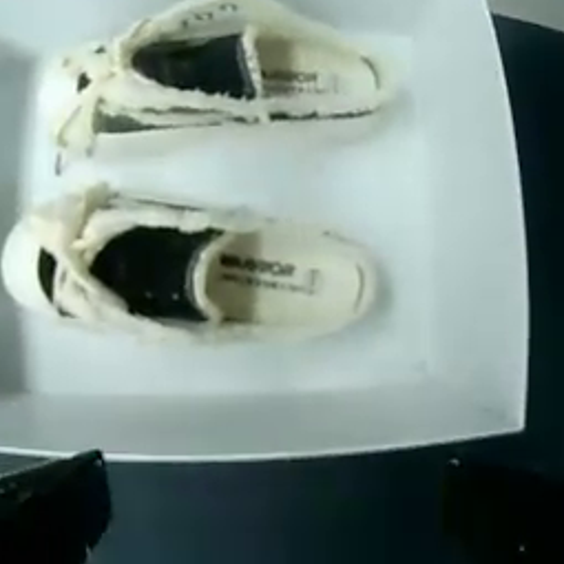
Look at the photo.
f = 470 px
<question>Which object has less sideways clearance from the picture's left border, the shoe at pixel 151,268 or the insole at pixel 277,279?</question>
<answer>the shoe</answer>
<question>Which way would a fan aimed from the shoe at pixel 151,268 at the insole at pixel 277,279 push the air, right or left as seen by the camera?</question>
<answer>right</answer>
